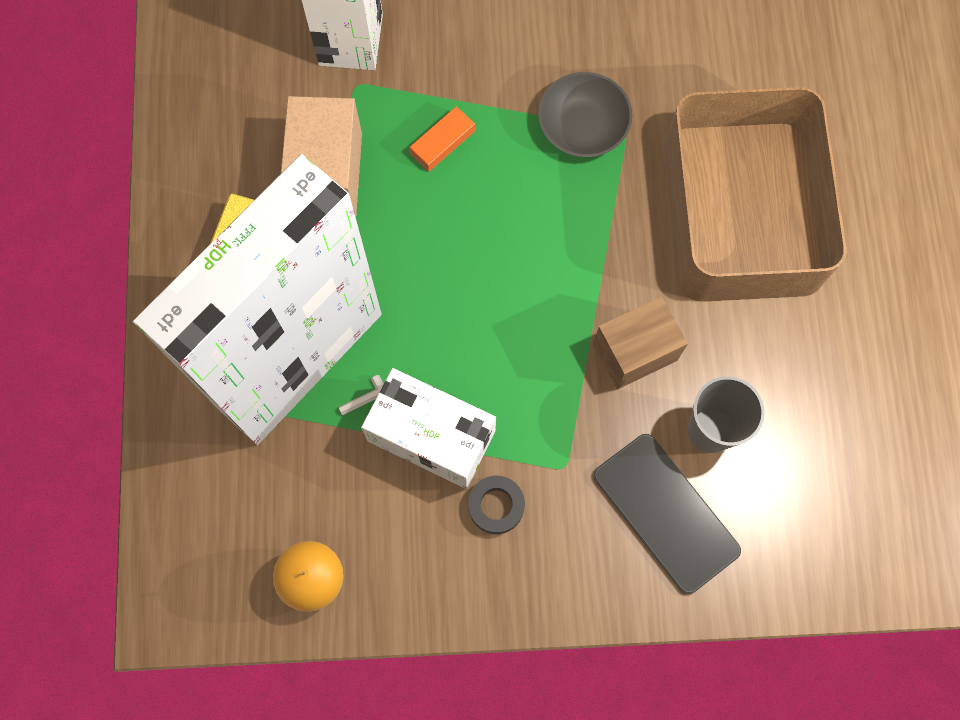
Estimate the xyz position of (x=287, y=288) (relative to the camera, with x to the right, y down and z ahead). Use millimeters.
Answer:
(-158, -59, 945)

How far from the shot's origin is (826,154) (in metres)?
1.19

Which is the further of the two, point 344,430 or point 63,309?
point 63,309

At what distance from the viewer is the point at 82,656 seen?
5.640 feet

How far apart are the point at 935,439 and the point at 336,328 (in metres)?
0.62

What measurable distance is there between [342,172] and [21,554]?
3.109 ft

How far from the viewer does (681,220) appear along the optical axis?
1.20 meters

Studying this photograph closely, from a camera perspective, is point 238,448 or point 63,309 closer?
point 238,448

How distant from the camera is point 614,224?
1246 millimetres

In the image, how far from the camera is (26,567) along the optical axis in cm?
175.4

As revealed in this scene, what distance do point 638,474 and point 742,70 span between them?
18.90 inches

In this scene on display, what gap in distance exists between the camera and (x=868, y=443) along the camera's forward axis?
1182 mm

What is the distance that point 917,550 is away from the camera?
3.783ft

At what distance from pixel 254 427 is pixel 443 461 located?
0.626 feet

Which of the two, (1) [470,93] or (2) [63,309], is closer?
(1) [470,93]

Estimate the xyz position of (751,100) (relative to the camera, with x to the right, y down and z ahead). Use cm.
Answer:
(28.7, -27.5, 121.8)

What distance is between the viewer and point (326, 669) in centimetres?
171.4

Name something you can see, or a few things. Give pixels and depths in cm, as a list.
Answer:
- bowl (585,114): 127.5 cm
- cup (725,414): 118.2 cm
